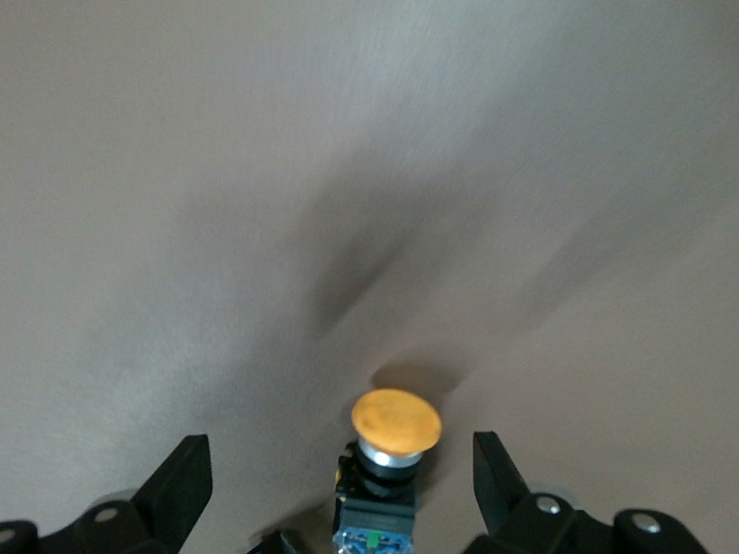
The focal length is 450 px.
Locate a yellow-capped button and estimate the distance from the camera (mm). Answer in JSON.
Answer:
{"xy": [388, 462], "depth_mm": 190}

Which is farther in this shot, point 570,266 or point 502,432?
point 502,432

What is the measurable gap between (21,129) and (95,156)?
30 mm

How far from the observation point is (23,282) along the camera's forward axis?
197 mm

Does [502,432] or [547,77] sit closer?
[547,77]

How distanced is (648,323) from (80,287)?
0.256 meters

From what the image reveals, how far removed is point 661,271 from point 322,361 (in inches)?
6.13

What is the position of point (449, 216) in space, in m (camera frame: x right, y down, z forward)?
(0.033, -0.026, 0.188)

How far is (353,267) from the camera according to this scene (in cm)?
19.5

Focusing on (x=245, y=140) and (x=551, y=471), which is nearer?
(x=245, y=140)

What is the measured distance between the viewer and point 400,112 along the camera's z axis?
0.581 feet

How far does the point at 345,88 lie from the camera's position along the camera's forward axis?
0.573ft

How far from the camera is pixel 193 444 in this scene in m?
0.139

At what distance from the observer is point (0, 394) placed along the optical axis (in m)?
0.212

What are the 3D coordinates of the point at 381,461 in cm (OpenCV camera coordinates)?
(0.4, 7.8, 19.1)

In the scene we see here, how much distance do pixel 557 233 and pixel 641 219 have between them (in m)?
0.036

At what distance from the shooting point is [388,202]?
0.187m

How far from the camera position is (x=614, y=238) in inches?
7.50
